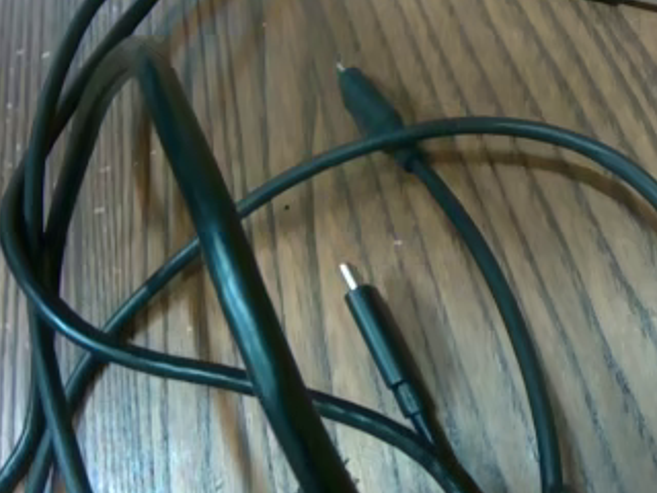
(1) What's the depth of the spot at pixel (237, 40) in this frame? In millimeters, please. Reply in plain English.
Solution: Its depth is about 206 millimeters.
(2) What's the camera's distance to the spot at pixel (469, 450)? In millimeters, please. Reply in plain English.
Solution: It's 137 millimeters away.
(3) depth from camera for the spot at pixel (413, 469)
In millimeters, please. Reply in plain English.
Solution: It's roughly 140 millimeters from the lens.
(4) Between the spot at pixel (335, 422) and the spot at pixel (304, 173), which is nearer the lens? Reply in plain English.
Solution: The spot at pixel (335, 422).
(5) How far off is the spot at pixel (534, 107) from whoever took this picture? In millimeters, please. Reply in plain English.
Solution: Somewhere near 161 millimeters.
